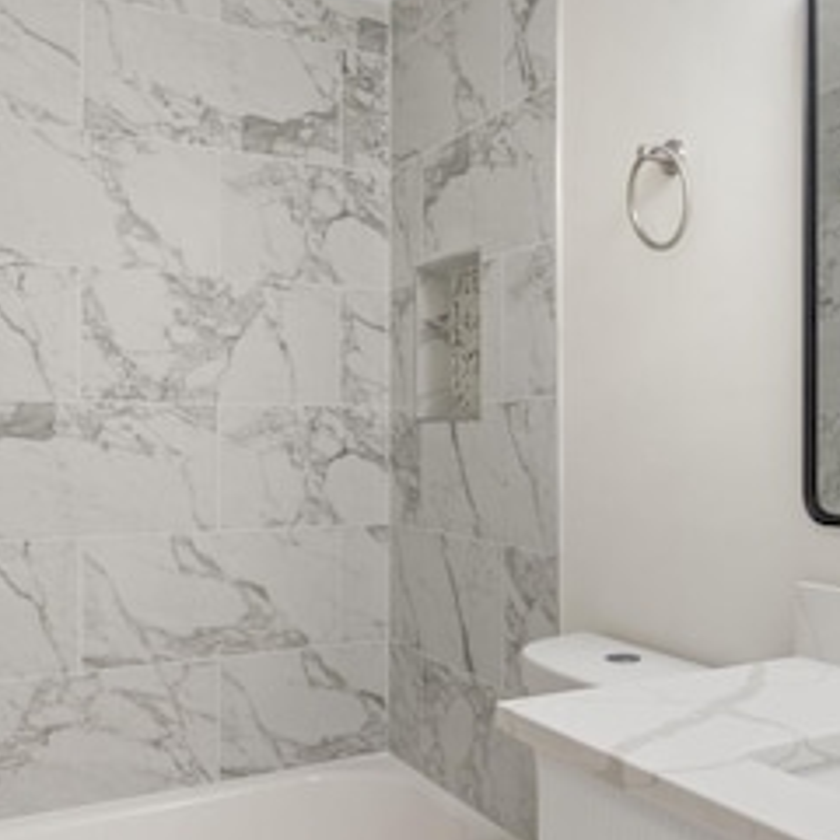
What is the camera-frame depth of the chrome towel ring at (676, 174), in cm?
172.7
